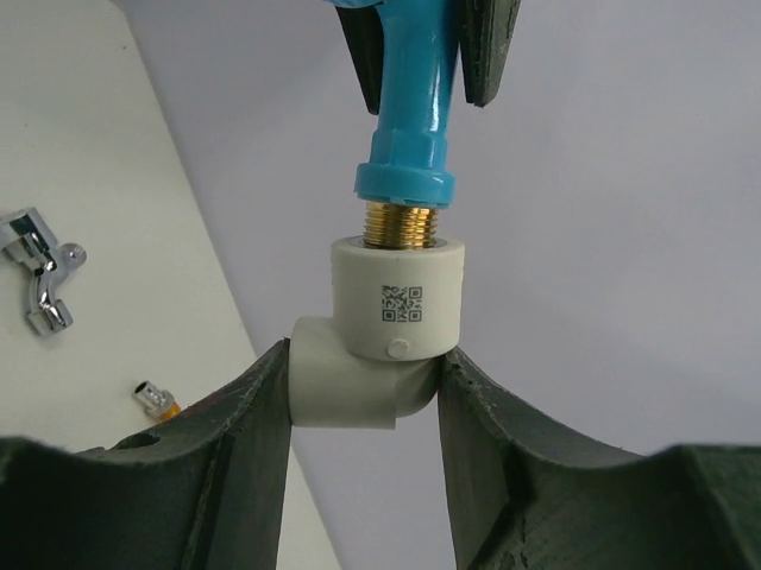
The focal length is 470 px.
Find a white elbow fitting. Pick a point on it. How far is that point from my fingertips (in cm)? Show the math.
Where the fingertips would meet: pixel (368, 352), depth ~ 14.9 cm
White elbow fitting: pixel (363, 365), depth ~ 12.7 cm
Forward = object depth - fingertip depth = 12.7 - 14.9 = -2.2 cm
Right of the fingertips ~ -0.1 cm
Down from the fingertips ~ 0.1 cm
Straight-line distance = sqrt(forward**2 + right**2 + down**2) = sqrt((-2.2)**2 + (-0.1)**2 + 0.1**2) = 2.2 cm
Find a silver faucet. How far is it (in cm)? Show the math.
Position in the image: (27, 240)
Opposite edges: (26, 209), (72, 324)
Apparent size = sqrt((72 - 26)**2 + (324 - 209)**2) = 124 px
Actual size ~ 8.4 cm
Distance from the camera = focal length * actual size / apparent size = 470 * 8.4 / 124 = 31.8 cm
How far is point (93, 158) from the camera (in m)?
0.463
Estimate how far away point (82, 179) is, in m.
0.433
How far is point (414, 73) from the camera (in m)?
0.114
